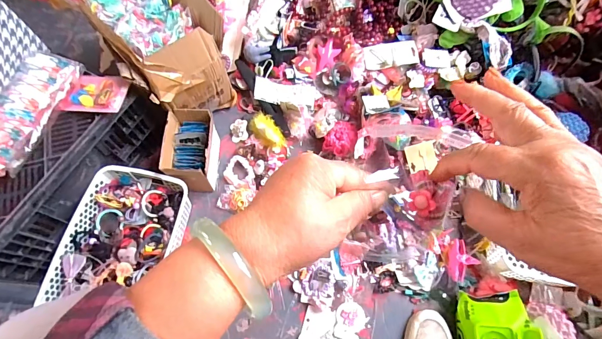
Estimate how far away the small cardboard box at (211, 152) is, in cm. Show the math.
Endpoints: (191, 109), (191, 190)
True span ≈ 17.6 cm
Apparent span = 190 - 109 = 81 px
Focal length ≈ 340 px
Distance from the camera = focal length · true span / apparent span = 340 · 17.6 / 81 = 73.9 cm
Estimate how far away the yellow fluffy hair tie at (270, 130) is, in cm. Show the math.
Endpoints: (255, 114), (281, 147)
True span ≈ 9.9 cm
Apparent span = √((281 - 255)² + (147 - 114)²) = 42 px
Distance from the camera = focal length · true span / apparent span = 340 · 9.9 / 42 = 80.1 cm
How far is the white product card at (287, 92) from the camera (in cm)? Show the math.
Endpoints: (254, 85), (321, 96)
True span ≈ 16.8 cm
Apparent span = √((321 - 254)² + (96 - 85)²) = 68 px
Distance from the camera = focal length · true span / apparent span = 340 · 16.8 / 68 = 84.0 cm
